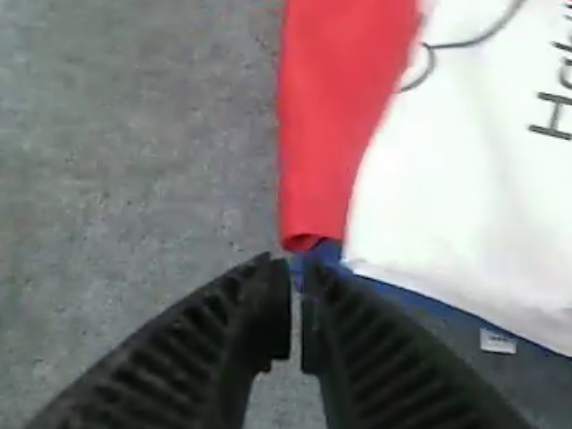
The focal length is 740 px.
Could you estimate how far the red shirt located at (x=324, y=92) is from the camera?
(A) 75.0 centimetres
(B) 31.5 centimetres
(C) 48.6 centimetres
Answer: B
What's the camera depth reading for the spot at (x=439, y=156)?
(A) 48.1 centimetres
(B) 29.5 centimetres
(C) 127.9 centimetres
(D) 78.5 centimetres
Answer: B
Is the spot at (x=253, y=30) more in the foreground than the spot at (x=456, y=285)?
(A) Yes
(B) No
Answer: B
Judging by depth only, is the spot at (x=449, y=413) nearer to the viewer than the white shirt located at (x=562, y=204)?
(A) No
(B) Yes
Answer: B
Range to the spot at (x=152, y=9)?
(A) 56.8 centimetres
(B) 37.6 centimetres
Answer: B
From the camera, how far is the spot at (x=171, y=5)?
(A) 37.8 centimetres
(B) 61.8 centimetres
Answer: A
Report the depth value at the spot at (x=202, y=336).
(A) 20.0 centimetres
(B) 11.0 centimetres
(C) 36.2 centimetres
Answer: B
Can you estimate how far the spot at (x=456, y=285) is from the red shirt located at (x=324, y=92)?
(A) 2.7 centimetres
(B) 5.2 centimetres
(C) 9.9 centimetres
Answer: C
